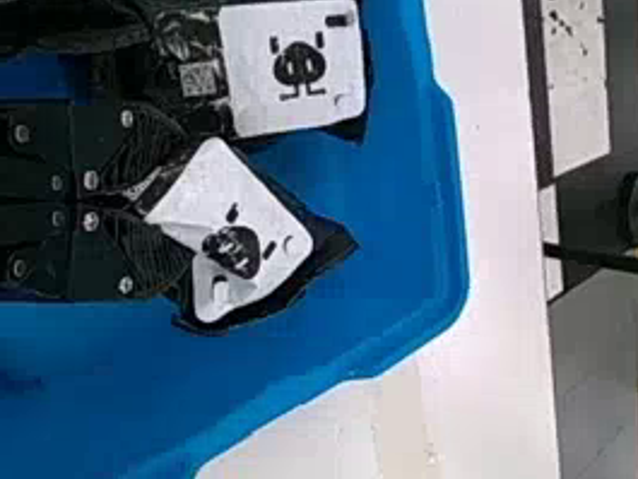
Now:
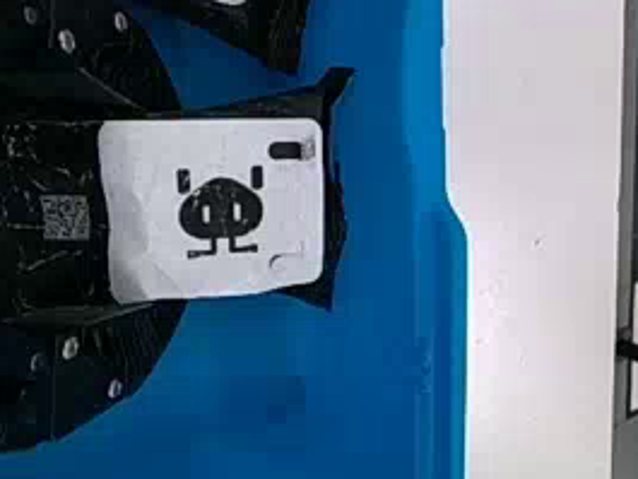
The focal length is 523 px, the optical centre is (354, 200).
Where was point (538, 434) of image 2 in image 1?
[493, 267]
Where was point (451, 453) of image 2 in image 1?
[458, 241]
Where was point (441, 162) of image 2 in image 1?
[429, 56]
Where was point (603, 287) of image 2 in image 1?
[524, 156]
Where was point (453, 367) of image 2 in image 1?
[453, 185]
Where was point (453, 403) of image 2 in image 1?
[455, 209]
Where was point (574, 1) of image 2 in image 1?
out of view
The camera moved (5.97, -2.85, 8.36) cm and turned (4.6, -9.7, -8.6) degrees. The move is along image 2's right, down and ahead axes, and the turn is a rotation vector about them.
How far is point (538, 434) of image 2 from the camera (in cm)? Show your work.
Same point in image 1: (493, 267)
Lens distortion: small
With the camera's turn undone = (493, 267) rotated by (-4.6, 9.7, 8.6) degrees = (580, 344)
Disparity in y = 344 − 434 = -90 px
Pixels from centre = 344 − 200 = 144 px
Depth = (focal length × move down − pixels from centre × move ahead) ÷ disparity = (523 × (-2.85) − 144 × 8.36) ÷ (-90) = (-1490.55 − 1203.84) ÷ (-90) = -2694.39 ÷ (-90) = 29.9 cm
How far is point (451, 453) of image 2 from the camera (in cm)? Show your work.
Same point in image 1: (458, 241)
Lens distortion: small
With the camera's turn undone = (458, 241) rotated by (-4.6, 9.7, 8.6) degrees = (544, 310)
Disparity in y = 310 − 453 = -143 px
Pixels from centre = 310 − 200 = 110 px
Depth = (focal length × move down − pixels from centre × move ahead) ÷ disparity = (523 × (-2.85) − 110 × 8.36) ÷ (-143) = (-1490.55 − 919.6) ÷ (-143) = -2410.15 ÷ (-143) = 16.9 cm
